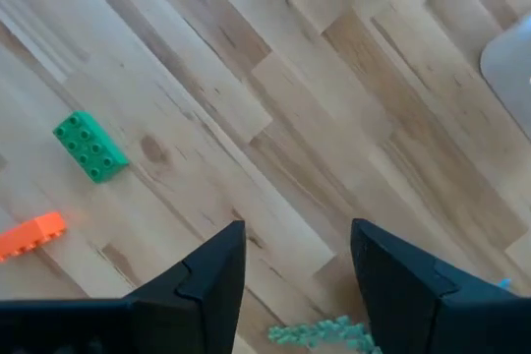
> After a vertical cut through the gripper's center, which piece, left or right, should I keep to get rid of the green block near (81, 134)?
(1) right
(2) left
(1) right
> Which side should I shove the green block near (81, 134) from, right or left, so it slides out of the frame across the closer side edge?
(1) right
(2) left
(1) right
